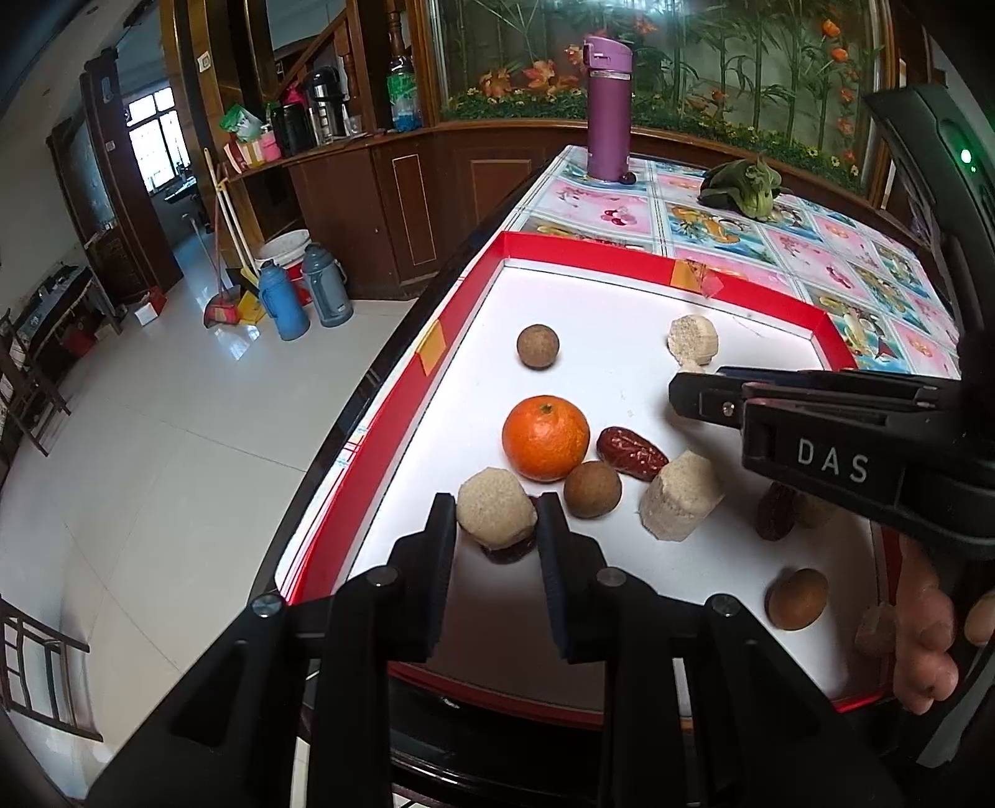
Input: Need the farther of the green leafy vegetable and the round beige chunk from the camera.
(A) the round beige chunk
(B) the green leafy vegetable
Output: B
Input: In the real world, how wide is the round beige chunk?
(A) 4.1 inches
(B) 0.4 inches
(C) 1.9 inches
(D) 0.9 inches
Output: D
Input: From the camera, how far is the purple flask?
(A) 16.0 inches
(B) 8.5 inches
Output: A
